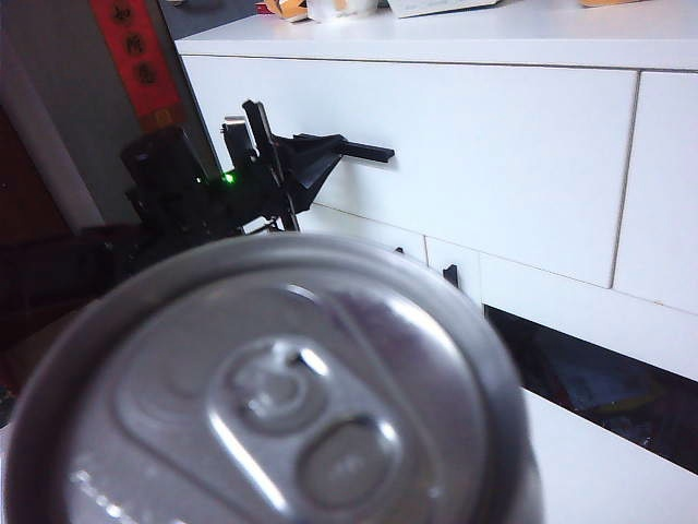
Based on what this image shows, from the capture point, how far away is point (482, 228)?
490 mm

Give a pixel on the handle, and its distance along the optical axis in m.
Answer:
(365, 153), 0.527 m

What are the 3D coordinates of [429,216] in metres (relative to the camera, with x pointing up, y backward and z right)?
(0.047, -0.529, 0.079)

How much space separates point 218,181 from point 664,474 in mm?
476

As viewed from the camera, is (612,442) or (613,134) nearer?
(613,134)

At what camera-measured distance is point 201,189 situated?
18.16 inches

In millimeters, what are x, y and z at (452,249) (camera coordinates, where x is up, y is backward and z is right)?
(12, -534, 104)

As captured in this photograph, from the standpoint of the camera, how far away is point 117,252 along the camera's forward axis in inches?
17.06

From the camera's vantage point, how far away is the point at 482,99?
0.414m

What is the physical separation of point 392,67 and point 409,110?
42mm

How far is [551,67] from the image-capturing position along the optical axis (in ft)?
1.195

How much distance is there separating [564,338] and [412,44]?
31.8 centimetres

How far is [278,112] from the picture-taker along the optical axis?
0.596 metres

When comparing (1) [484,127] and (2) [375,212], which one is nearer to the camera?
(1) [484,127]

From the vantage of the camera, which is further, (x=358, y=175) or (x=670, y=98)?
(x=358, y=175)

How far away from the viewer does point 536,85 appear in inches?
14.91

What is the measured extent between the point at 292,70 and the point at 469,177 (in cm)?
23.0

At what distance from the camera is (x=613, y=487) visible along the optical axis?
41.1 centimetres
